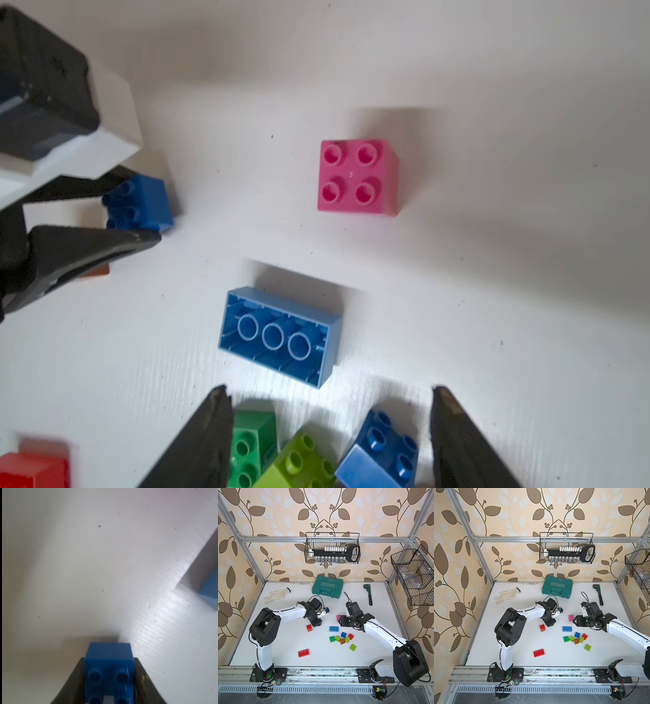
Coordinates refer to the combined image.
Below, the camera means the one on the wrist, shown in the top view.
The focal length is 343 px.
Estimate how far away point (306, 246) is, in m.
0.199
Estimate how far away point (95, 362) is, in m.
0.247
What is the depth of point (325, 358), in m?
0.173
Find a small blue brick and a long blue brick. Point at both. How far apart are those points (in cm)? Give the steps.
Small blue brick: pixel (137, 204), depth ≈ 21.0 cm
Long blue brick: pixel (278, 335), depth ≈ 18.5 cm
Difference across the image ≈ 11.2 cm
Depth difference = 21.0 − 18.5 = 2.5 cm
Total distance = √(difference across the image² + depth difference²) = √(11.2² + 2.5²) = 11.5 cm
